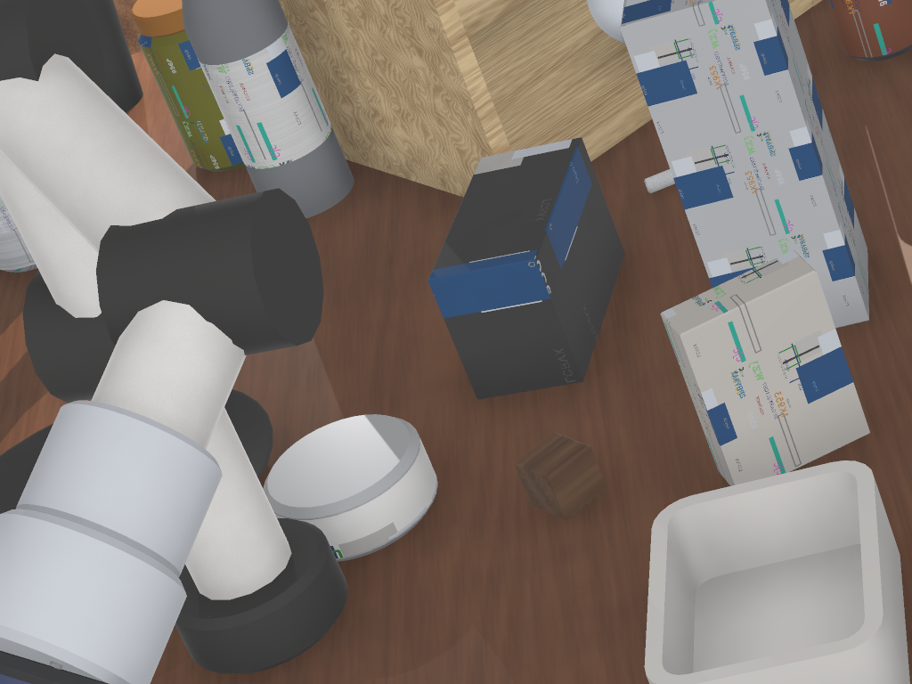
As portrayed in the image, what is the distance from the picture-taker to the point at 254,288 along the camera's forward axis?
1.061m

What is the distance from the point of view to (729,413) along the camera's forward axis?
126.6cm

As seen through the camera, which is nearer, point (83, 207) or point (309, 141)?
point (83, 207)

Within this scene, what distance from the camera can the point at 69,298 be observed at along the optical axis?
3.998ft

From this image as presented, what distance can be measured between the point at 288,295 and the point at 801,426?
0.307 metres

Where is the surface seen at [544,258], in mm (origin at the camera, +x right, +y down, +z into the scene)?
(46, -43, 1399)

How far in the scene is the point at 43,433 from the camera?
5.067 ft

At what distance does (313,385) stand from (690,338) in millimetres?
337

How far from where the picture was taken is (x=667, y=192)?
1.568m

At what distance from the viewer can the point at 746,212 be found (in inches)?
53.19

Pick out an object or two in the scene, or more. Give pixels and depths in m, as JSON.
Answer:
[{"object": "tray", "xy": [777, 584], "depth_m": 1.214}, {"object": "box", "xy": [766, 370], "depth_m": 1.262}]

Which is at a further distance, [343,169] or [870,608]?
[343,169]

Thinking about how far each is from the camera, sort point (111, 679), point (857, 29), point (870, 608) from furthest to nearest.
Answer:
point (857, 29) > point (870, 608) > point (111, 679)

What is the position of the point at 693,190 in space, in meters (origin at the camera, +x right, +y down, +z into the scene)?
(0.118, -0.075, 1.348)

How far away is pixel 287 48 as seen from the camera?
65.60 inches

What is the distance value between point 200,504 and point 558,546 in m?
0.287

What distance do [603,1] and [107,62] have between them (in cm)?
42.4

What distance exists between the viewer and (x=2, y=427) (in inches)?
63.49
